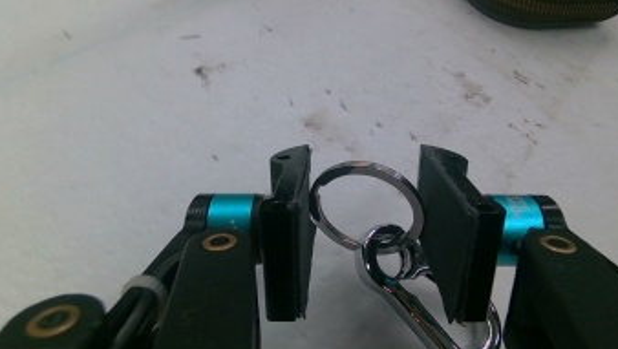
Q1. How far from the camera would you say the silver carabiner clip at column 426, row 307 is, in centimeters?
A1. around 10.1 cm

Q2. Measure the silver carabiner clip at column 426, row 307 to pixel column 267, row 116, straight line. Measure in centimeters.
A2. around 9.0 cm

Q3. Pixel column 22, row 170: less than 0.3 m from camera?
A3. yep

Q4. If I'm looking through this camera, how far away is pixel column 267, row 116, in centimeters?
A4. around 15.3 cm

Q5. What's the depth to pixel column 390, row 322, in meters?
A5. around 0.111 m

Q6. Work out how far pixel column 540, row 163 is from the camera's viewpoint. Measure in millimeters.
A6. around 154 mm

